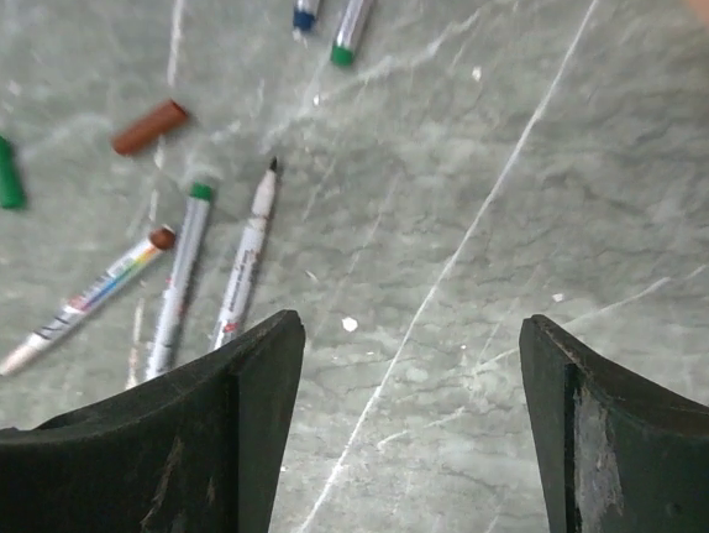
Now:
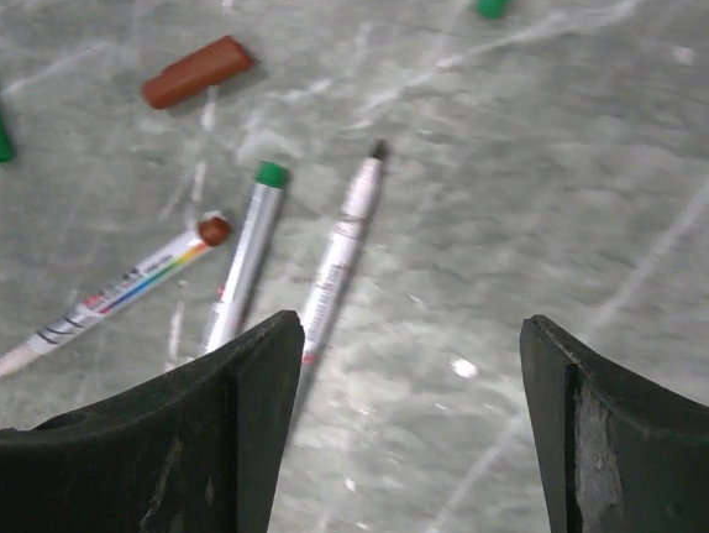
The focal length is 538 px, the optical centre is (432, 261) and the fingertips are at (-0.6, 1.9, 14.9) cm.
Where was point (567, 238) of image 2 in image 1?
[413, 213]
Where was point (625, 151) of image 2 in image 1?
[446, 145]
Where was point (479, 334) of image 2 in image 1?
[358, 295]
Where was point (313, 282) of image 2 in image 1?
[233, 267]
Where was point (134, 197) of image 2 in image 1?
[108, 222]
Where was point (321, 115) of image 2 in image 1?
[236, 147]
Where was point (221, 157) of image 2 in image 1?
[169, 186]
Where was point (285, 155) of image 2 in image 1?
[213, 178]
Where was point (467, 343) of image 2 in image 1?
[350, 303]
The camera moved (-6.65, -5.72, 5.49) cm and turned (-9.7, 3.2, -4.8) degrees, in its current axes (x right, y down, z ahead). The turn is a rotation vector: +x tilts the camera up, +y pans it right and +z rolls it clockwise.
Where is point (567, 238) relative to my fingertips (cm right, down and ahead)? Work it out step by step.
Match in image 1: (413, 213)
Lens distortion: small
Corrected for the turn = (413, 213) rotated by (9.7, -3.2, 4.8) degrees = (390, 116)
Shift in x = 390 - 567 = -177 px
Pixels from centre = 390 - 432 = -42 px
Depth = (focal length * move right - pixels from centre * move ahead) / shift = (538 * (-6.65) - (-42) * 5.49) / (-177) = (-3577.7 - (-230.58)) / (-177) = -3347.12 / (-177) = 18.9 cm
Right of the camera = (x - centre x) * depth / focal length = (567 - 432) * 18.9 / 538 = 4.7 cm
Down from the camera = (y - centre y) * depth / focal length = (238 - 261) * 18.9 / 538 = -0.8 cm
From the fingertips = (right, down, depth) - fingertips = (4.7, -0.8, 18.9) - (-0.6, 1.9, 14.9) = (5.3, -2.7, 4.0) cm
Is that point where the fingertips would close? no
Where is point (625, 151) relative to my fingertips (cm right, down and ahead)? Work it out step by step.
Match in image 1: (446, 145)
Lens distortion: small
Corrected for the turn = (446, 145) rotated by (9.7, -3.2, 4.8) degrees = (430, 46)
Shift in x = 430 - 625 = -195 px
Pixels from centre = 430 - 432 = -2 px
Depth = (focal length * move right - pixels from centre * move ahead) / shift = (538 * (-6.65) - (-2) * 5.49) / (-195) = (-3577.7 - (-10.98)) / (-195) = -3566.72 / (-195) = 18.3 cm
Right of the camera = (x - centre x) * depth / focal length = (625 - 432) * 18.3 / 538 = 6.6 cm
Down from the camera = (y - centre y) * depth / focal length = (151 - 261) * 18.3 / 538 = -3.7 cm
From the fingertips = (right, down, depth) - fingertips = (6.6, -3.7, 18.3) - (-0.6, 1.9, 14.9) = (7.2, -5.6, 3.4) cm
Is that point where the fingertips would close? no
